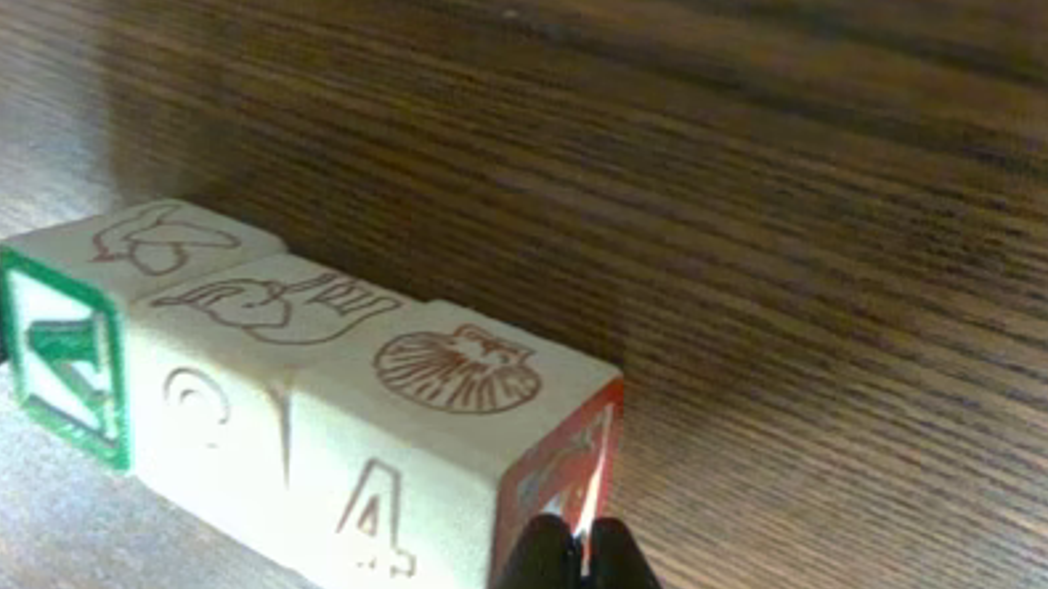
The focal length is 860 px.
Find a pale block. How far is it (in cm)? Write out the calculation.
Position in the image: (78, 269)
Endpoints: (26, 409), (171, 203)
Size in pixels = √((171 − 26)² + (409 − 203)²) = 252 px
Actual size ≈ 3.9 cm
Depth = focal length × actual size / size in pixels = 860 × 3.9 / 252 = 13.3 cm
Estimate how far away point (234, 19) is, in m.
0.14
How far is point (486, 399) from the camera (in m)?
0.10
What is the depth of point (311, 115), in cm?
13.1
